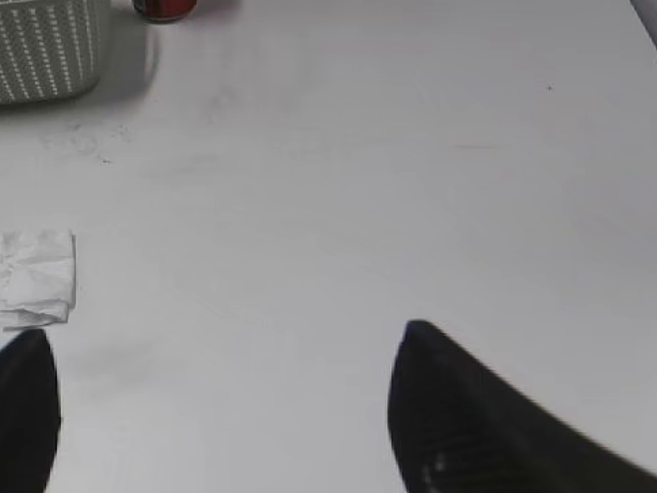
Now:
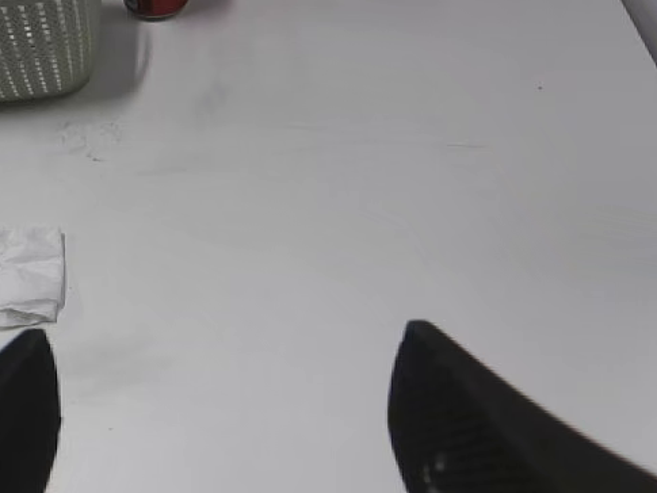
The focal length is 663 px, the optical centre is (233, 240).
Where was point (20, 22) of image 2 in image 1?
[31, 25]
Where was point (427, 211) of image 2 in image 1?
[436, 212]
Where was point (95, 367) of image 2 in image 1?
[106, 367]
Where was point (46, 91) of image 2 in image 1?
[57, 93]
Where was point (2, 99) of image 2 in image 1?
[12, 102]
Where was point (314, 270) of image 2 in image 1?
[324, 270]
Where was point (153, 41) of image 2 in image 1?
[162, 43]
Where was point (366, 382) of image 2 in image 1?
[376, 382]
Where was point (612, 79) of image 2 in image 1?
[622, 79]
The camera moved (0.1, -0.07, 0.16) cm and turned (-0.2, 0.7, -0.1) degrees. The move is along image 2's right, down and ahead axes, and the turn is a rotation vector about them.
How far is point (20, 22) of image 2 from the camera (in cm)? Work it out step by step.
Same point in image 1: (31, 25)
Lens distortion: small
Corrected for the turn = (31, 25) rotated by (0.2, -0.7, 0.1) degrees = (22, 21)
Disparity in x = 22 − 20 = 2 px, too small to triangulate
Depth ≈ 42.2 cm
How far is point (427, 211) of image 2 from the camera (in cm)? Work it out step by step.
Same point in image 1: (436, 212)
Lens distortion: small
Corrected for the turn = (436, 212) rotated by (0.2, -0.7, 0.1) degrees = (427, 210)
Disparity in y = 210 − 211 = -1 px, too small to triangulate
Depth ≈ 41.1 cm
